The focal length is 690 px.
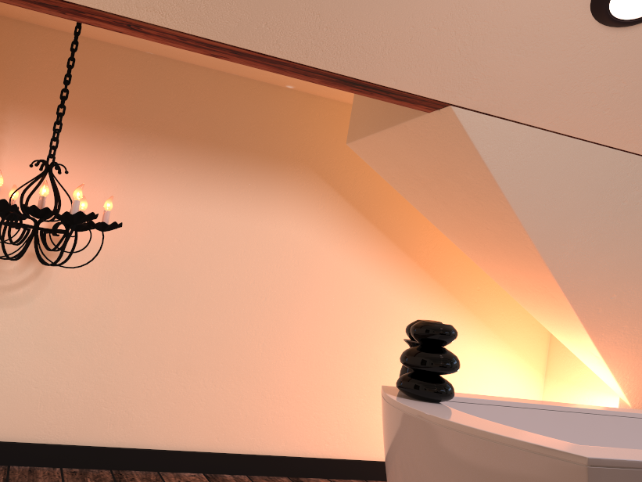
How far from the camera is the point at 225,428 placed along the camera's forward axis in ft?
10.9

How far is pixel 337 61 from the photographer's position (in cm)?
207

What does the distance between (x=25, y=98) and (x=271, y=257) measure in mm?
1330

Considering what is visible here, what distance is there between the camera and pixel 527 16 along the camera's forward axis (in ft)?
6.52

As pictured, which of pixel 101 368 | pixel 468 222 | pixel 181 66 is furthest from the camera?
pixel 181 66

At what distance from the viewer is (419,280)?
12.3 ft

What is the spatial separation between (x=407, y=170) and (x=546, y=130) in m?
0.61

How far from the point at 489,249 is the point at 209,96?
1499mm

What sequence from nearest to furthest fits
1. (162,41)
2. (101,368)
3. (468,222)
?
(162,41) → (468,222) → (101,368)

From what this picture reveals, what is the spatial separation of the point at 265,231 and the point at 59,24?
1.32 meters

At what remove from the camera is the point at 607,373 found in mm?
3380

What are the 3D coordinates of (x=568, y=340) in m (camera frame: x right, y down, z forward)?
(1.17, 0.47, 3.32)

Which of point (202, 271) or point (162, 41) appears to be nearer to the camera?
point (162, 41)

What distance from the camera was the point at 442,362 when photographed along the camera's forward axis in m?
1.75

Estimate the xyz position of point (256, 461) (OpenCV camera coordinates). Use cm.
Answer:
(-31, 107, 335)

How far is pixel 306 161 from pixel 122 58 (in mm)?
1010

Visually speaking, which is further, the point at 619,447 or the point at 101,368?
the point at 101,368

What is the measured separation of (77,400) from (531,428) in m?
1.97

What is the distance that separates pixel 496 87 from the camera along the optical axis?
7.25ft

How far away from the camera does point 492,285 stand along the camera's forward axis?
3916mm

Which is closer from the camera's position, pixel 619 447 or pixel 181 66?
pixel 619 447

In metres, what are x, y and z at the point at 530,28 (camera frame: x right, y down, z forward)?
(0.60, -0.61, 2.03)

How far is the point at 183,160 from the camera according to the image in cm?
326
